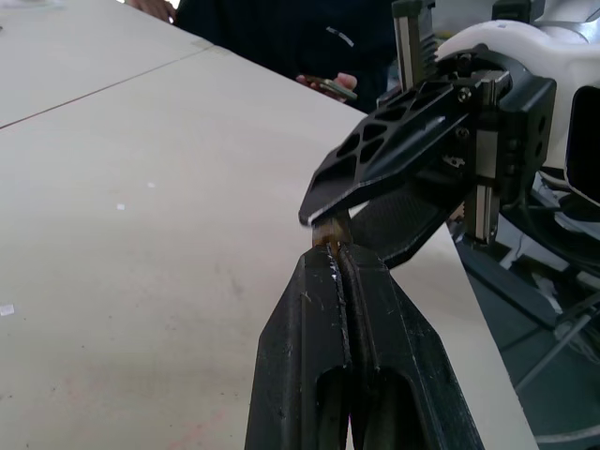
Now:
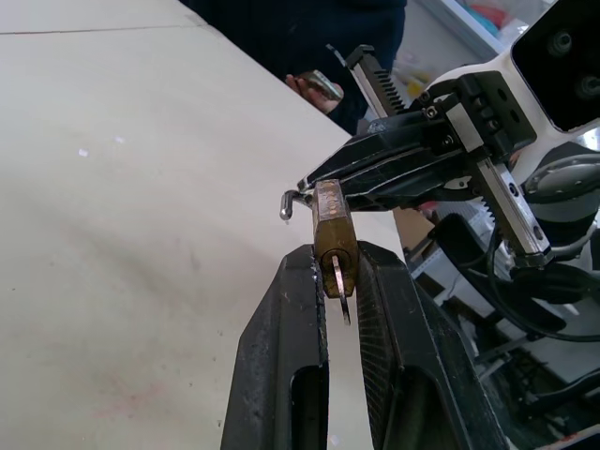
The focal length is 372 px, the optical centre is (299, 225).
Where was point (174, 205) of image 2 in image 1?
[209, 236]
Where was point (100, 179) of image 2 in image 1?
[139, 228]
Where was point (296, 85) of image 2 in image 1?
[310, 85]
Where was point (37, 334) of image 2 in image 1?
[107, 383]
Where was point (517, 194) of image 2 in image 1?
moved
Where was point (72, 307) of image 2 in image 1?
[133, 353]
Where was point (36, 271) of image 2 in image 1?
[98, 326]
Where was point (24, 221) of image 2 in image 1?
[81, 283]
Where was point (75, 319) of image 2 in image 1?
[137, 363]
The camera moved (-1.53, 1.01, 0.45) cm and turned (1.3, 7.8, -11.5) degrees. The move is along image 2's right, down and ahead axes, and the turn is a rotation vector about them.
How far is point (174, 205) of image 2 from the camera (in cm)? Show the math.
Match in image 1: (209, 236)
Lens distortion: small
Corrected for the turn = (209, 236) rotated by (-1.3, -7.8, 11.5) degrees = (152, 221)
Disparity in x = 152 − 174 = -22 px
Pixels from centre = 152 − 299 = -147 px
Depth = (focal length × move right − pixels from centre × move ahead) / disparity = (372 × (-1.53) − (-147) × 0.45) / (-22) = (-569.16 − (-66.15)) / (-22) = -503.01 / (-22) = 22.9 cm
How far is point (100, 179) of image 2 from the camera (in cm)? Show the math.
Match in image 1: (139, 228)
Lens distortion: small
Corrected for the turn = (139, 228) rotated by (-1.3, -7.8, 11.5) degrees = (77, 197)
Disparity in x = 77 − 100 = -23 px
Pixels from centre = 77 − 299 = -222 px
Depth = (focal length × move right − pixels from centre × move ahead) / disparity = (372 × (-1.53) − (-222) × 0.45) / (-23) = (-569.16 − (-99.9)) / (-23) = -469.26 / (-23) = 20.4 cm
